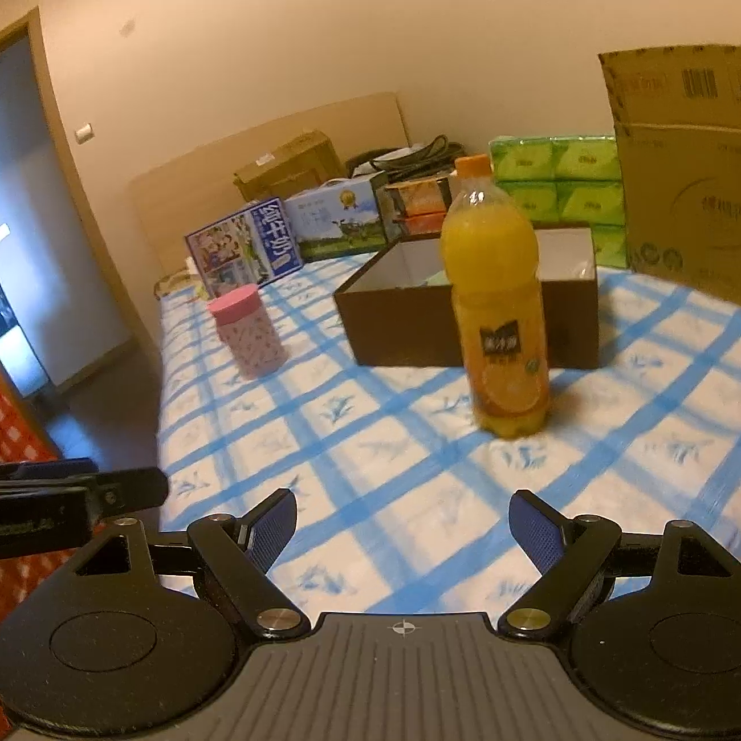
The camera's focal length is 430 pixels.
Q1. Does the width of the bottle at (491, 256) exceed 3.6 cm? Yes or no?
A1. yes

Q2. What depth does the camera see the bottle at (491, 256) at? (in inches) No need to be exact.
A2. 13 in

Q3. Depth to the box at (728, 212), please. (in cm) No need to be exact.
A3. 44 cm

